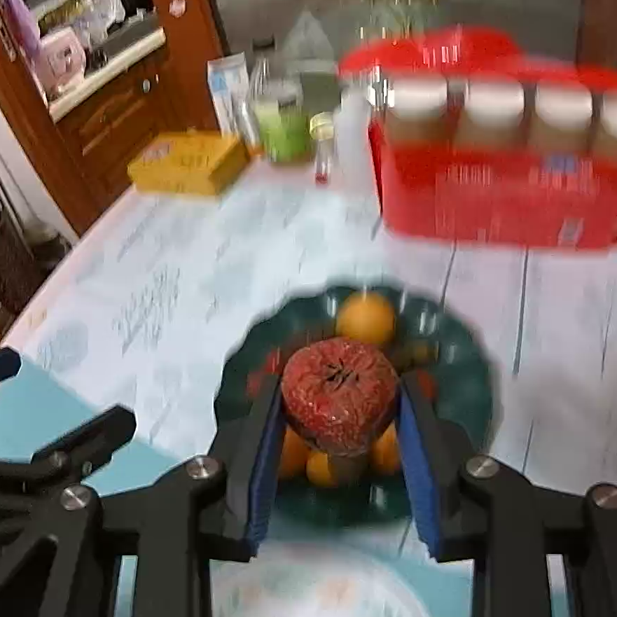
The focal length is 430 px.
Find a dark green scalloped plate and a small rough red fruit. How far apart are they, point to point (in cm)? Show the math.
Dark green scalloped plate: pixel (464, 400), depth: about 34.2 cm
Small rough red fruit: pixel (340, 384), depth: about 10.6 cm
Difference across the image: about 13.2 cm
Depth difference = 34.2 - 10.6 = 23.6 cm
Straight-line distance = sqrt(difference across the image^2 + depth difference^2) = sqrt(13.2^2 + 23.6^2) = 27.0 cm
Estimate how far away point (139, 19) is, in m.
1.35
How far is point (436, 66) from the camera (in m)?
0.33
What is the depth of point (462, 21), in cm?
47.0
